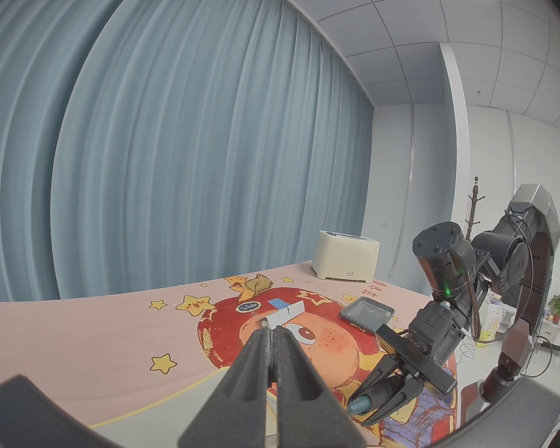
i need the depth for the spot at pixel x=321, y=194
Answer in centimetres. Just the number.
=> 171.0
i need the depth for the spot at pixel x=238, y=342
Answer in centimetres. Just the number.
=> 26.5
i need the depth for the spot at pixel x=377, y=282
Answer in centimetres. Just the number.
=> 66.7
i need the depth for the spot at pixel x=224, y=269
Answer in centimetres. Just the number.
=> 109.8
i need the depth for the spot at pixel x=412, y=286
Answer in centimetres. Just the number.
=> 220.3
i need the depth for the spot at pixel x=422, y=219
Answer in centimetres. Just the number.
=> 219.5
